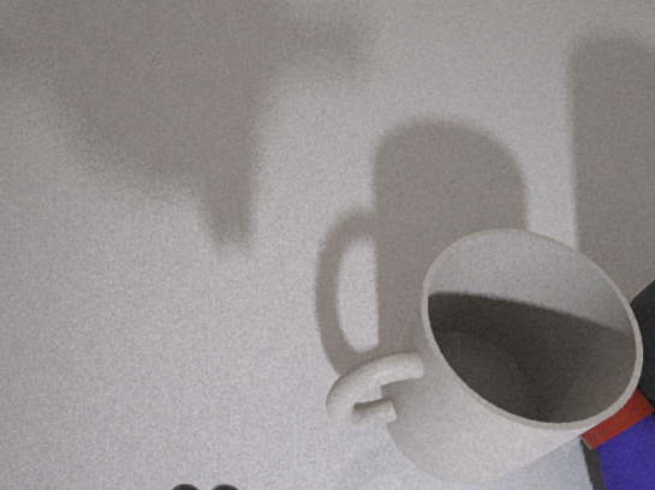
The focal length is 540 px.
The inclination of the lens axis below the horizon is 54 deg.
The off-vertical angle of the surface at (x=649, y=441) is 58 deg.
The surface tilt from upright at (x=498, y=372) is 90 deg.
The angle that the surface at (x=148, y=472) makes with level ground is 0 deg.
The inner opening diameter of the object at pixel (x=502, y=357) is 7 cm.
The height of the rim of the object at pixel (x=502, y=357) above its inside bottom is 7 cm.
